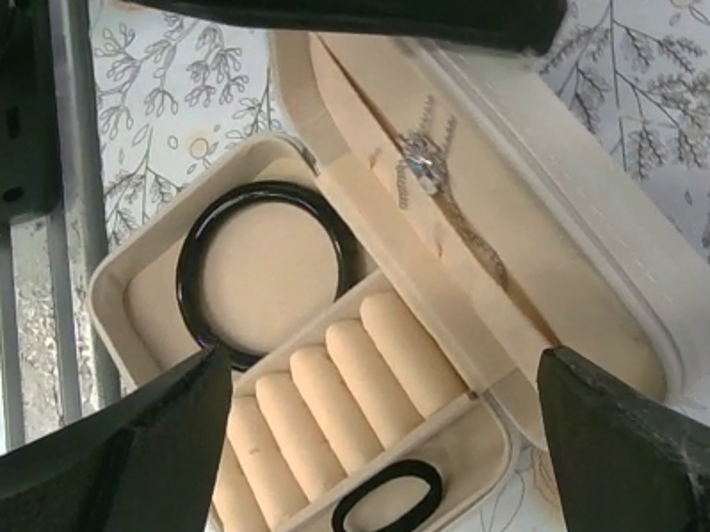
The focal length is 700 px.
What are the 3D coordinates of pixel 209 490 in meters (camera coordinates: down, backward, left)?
(0.043, -0.134, 0.028)

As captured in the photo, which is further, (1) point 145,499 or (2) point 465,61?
(2) point 465,61

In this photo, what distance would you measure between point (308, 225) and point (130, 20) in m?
0.140

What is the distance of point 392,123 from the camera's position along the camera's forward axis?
22.3 centimetres

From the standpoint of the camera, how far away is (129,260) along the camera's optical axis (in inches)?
11.23

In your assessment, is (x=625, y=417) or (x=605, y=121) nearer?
(x=625, y=417)

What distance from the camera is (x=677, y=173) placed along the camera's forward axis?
9.58 inches

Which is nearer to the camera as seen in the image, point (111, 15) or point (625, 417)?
point (625, 417)

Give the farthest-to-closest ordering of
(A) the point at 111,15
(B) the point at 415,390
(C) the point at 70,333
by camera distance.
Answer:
(A) the point at 111,15, (C) the point at 70,333, (B) the point at 415,390

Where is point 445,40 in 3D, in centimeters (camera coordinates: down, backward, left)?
(-4.5, -13.8, -1.8)

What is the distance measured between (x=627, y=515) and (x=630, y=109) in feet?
0.634

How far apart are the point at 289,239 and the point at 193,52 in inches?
4.06

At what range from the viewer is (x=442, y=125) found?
195 millimetres

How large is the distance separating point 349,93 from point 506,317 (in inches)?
3.65

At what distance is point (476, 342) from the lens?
0.229 metres

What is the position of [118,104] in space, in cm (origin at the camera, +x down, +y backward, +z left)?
(-7.3, -32.1, 10.7)

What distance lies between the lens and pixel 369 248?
0.247 metres

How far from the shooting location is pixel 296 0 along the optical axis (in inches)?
4.99

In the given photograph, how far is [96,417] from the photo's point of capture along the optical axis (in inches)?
4.18

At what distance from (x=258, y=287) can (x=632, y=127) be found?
0.155 meters

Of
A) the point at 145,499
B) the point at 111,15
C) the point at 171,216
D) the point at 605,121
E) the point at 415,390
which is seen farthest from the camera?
the point at 111,15

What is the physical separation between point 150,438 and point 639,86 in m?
0.222

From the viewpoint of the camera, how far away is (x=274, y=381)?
25.0cm
